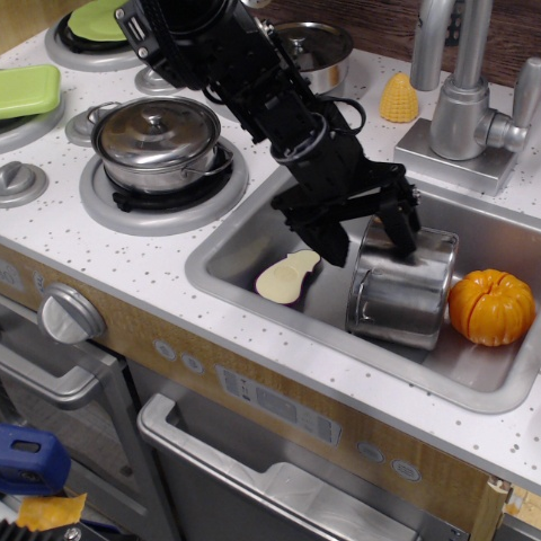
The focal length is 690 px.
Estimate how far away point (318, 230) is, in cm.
47.6
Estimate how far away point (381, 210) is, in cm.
43.6
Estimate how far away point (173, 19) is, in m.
0.30
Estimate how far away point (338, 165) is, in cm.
43.0
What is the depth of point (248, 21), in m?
0.34
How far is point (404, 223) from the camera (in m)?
0.44
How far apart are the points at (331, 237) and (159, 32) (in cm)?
21.7
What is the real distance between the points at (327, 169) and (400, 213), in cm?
5.5
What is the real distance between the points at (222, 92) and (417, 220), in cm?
16.3
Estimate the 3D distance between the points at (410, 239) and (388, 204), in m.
0.04
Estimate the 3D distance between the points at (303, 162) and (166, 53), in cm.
12.5
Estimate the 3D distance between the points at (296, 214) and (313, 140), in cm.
7.7
